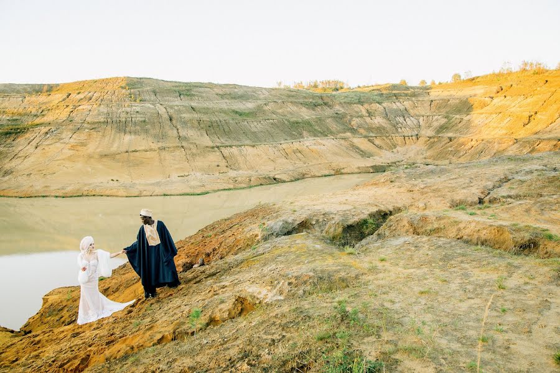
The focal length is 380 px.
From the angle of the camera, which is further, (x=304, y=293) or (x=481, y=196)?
(x=481, y=196)

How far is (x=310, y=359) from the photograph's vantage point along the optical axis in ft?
9.62

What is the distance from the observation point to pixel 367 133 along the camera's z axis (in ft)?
113

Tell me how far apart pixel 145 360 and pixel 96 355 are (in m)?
0.83

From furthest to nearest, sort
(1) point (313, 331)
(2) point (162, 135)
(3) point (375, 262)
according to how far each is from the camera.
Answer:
(2) point (162, 135), (3) point (375, 262), (1) point (313, 331)

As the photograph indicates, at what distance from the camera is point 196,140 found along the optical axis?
27.8 m

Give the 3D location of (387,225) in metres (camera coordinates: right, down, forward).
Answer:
(2.22, 0.80, 7.84)

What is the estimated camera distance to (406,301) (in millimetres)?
3896

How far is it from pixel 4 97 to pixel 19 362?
31.8 metres

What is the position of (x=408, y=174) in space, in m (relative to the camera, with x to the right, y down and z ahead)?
(5.16, -0.46, 15.32)

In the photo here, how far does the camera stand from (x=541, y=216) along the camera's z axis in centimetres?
693

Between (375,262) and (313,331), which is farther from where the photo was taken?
(375,262)

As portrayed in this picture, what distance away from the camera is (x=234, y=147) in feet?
91.9

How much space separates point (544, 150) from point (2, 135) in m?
34.1

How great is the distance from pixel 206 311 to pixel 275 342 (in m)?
1.40

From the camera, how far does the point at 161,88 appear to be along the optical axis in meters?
33.2

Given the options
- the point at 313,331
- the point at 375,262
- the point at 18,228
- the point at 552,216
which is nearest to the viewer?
the point at 313,331

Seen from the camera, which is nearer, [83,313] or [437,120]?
[83,313]

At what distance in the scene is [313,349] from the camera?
3.06 m

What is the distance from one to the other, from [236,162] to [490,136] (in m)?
18.3

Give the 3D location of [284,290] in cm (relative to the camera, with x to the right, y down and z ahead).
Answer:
(5, 122, 447)

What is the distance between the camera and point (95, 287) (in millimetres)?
5512

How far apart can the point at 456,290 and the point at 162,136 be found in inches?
1014
